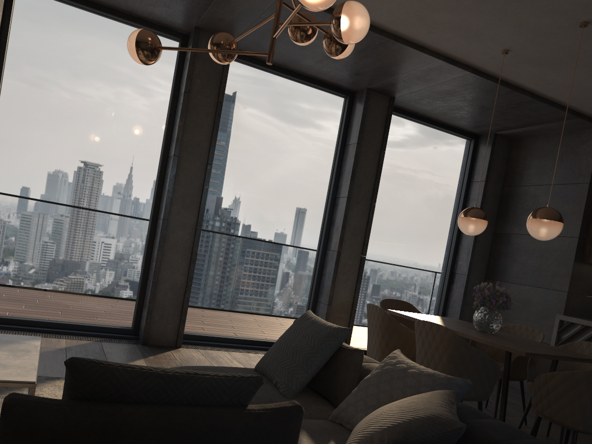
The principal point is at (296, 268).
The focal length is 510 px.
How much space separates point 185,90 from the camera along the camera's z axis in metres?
4.74

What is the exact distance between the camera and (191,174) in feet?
16.0

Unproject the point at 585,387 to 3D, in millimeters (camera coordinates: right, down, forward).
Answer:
(1655, 675, 2914)

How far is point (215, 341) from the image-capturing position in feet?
17.7

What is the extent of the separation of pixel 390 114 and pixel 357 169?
28.6 inches

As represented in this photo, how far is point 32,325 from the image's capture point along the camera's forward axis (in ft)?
15.2

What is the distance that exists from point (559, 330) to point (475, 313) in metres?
2.05

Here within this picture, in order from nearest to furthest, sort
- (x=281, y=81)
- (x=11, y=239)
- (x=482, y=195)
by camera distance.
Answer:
(x=11, y=239) < (x=281, y=81) < (x=482, y=195)

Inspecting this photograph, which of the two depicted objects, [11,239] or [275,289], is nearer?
[11,239]

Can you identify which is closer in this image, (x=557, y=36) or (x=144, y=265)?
(x=557, y=36)

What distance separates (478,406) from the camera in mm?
3400

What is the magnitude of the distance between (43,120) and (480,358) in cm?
411

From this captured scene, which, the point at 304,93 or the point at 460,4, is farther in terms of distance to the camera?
the point at 304,93

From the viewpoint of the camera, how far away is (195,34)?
4717 millimetres

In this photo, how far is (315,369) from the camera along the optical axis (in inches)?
107

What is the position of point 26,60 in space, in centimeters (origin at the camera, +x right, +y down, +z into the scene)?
(-234, -181, 443)

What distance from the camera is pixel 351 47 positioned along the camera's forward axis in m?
2.94

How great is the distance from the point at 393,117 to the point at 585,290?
2.92 m

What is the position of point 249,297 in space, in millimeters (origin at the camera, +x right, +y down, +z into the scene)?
(-506, 311, 5546)

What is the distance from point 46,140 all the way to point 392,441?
4.22m

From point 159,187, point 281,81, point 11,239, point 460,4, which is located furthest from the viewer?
point 281,81

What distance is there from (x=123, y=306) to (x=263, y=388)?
2.74 metres

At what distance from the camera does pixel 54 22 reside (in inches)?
177
